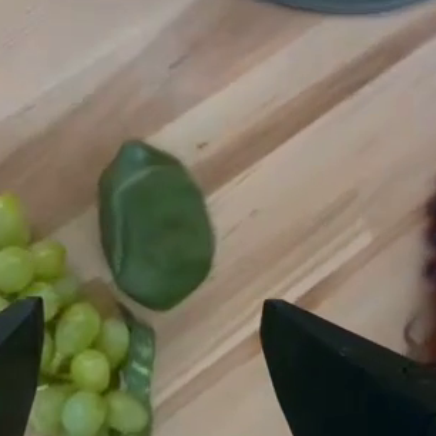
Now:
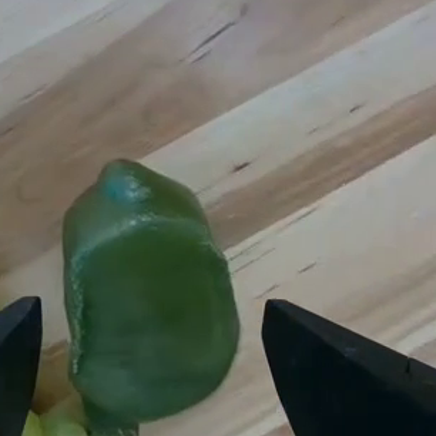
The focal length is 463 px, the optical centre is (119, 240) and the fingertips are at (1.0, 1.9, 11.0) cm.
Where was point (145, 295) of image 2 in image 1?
[159, 213]
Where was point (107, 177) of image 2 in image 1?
[124, 149]
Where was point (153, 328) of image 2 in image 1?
[162, 238]
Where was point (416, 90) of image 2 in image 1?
[302, 90]
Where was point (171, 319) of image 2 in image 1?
[173, 229]
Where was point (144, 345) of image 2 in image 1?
[158, 251]
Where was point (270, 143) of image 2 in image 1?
[217, 129]
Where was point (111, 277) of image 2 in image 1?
[136, 204]
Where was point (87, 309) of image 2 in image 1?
[125, 226]
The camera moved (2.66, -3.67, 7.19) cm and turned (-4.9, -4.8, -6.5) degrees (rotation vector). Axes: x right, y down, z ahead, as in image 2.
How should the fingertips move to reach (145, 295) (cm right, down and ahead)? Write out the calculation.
Match in image 1: (159, 213)
Lens distortion: small
Without the rotation = (159, 213) rotated by (4.9, 4.8, 6.5) degrees = (204, 180)
Parallax in y = 180 - 295 = -115 px
Pixels from centre = 180 - 240 = -60 px
Depth = (focal length * move down - pixels from centre * move ahead) / parallax = (463 * (-3.67) - (-60) * 7.19) / (-115) = (-1699.21 - (-431.4)) / (-115) = -1267.81 / (-115) = 11.0 cm
Right of the camera = (x - centre x) * depth / focal length = (145 - 119) * 11.0 / 463 = 0.6 cm
Down from the camera = (y - centre y) * depth / focal length = (295 - 240) * 11.0 / 463 = 1.3 cm
Offset = (right, down, depth) - fingertips = (0.6, 1.3, 11.0) - (1.0, 1.9, 11.0) = (-0.4, -0.6, 0.0) cm
Would closing now pinch that exact spot? yes
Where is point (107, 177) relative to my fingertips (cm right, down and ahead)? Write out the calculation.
Match in image 1: (124, 149)
Lens distortion: small
Without the rotation = (124, 149) rotated by (4.9, 4.8, 6.5) degrees = (176, 110)
Parallax in x = 176 - 107 = 69 px
Pixels from centre = 176 - 119 = 57 px
Depth = (focal length * move right - pixels from centre * move ahead) / parallax = (463 * 2.66 - 57 * 7.19) / 69 = (1231.58 - 409.83) / 69 = 821.75 / 69 = 11.9 cm
Right of the camera = (x - centre x) * depth / focal length = (107 - 119) * 11.9 / 463 = -0.3 cm
Down from the camera = (y - centre y) * depth / focal length = (177 - 240) * 11.9 / 463 = -1.6 cm
Offset = (right, down, depth) - fingertips = (-0.3, -1.6, 11.9) - (1.0, 1.9, 11.0) = (-1.3, -3.5, 0.9) cm
Would closing now pinch that exact spot? no
